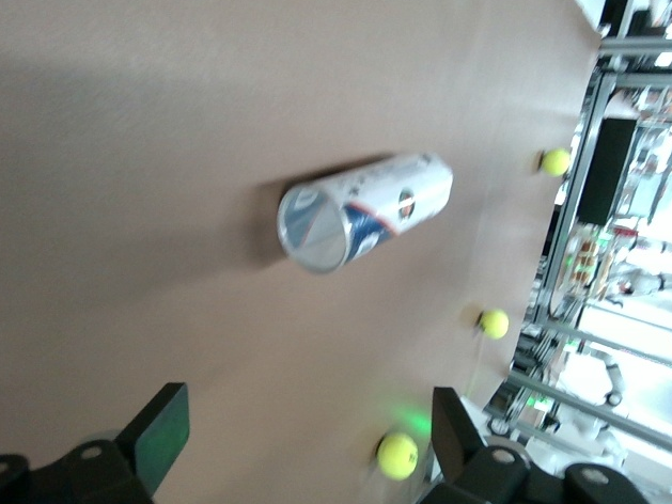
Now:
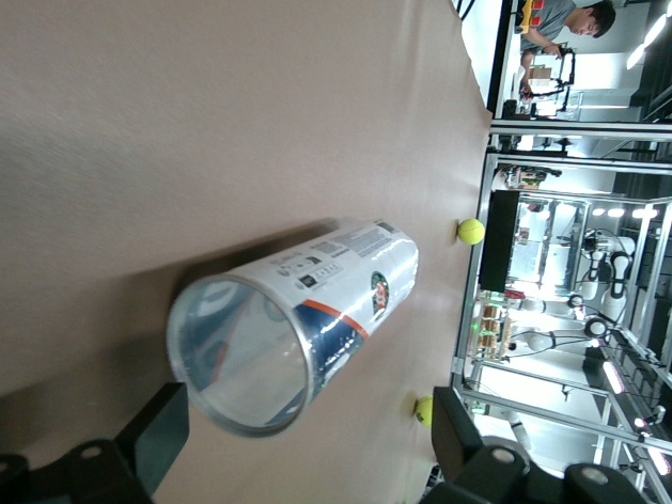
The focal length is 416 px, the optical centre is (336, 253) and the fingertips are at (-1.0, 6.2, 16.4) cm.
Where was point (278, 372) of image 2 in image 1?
[336, 245]
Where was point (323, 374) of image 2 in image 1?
[357, 246]
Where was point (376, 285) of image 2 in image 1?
[404, 199]
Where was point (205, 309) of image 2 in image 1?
[299, 204]
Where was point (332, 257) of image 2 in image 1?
[375, 178]
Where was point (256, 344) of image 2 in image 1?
[328, 228]
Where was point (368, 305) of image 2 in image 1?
[394, 213]
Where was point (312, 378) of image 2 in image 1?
[348, 247]
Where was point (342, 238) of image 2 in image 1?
[386, 166]
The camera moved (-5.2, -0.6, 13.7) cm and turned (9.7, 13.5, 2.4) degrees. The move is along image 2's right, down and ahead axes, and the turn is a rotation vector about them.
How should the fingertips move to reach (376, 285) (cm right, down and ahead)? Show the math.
Match in image 1: (404, 199)
Lens distortion: small
With the camera's turn undone = (404, 199) rotated by (-9.7, -13.5, -2.4) degrees = (304, 270)
Disparity in x = 304 - 376 = -72 px
Pixels from centre = 304 - 336 = -32 px
Depth = (focal length * move right - pixels from centre * move ahead) / disparity = (416 * (-5.2) - (-32) * 13.7) / (-72) = (-2163.2 - (-438.4)) / (-72) = -1724.8 / (-72) = 24.0 cm
Right of the camera = (x - centre x) * depth / focal length = (376 - 336) * 24.0 / 416 = 2.3 cm
Down from the camera = (y - centre y) * depth / focal length = (285 - 253) * 24.0 / 416 = 1.8 cm
From the fingertips = (right, down, depth) - fingertips = (2.3, 1.8, 24.0) - (-1.0, 6.2, 16.4) = (3.3, -4.4, 7.6) cm
Between the fingers? no
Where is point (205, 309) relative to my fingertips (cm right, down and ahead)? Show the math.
Match in image 1: (299, 204)
Lens distortion: small
With the camera's turn undone = (299, 204) rotated by (-9.7, -13.5, -2.4) degrees = (196, 278)
Disparity in y = 278 - 309 = -31 px
Pixels from centre = 278 - 253 = 25 px
Depth = (focal length * move down - pixels from centre * move ahead) / disparity = (416 * (-0.6) - 25 * 13.7) / (-31) = (-249.6 - 342.5) / (-31) = -592.1 / (-31) = 19.1 cm
Right of the camera = (x - centre x) * depth / focal length = (205 - 336) * 19.1 / 416 = -6.0 cm
Down from the camera = (y - centre y) * depth / focal length = (309 - 253) * 19.1 / 416 = 2.6 cm
From the fingertips = (right, down, depth) - fingertips = (-6.0, 2.6, 19.1) - (-1.0, 6.2, 16.4) = (-5.0, -3.6, 2.7) cm
Between the fingers? no
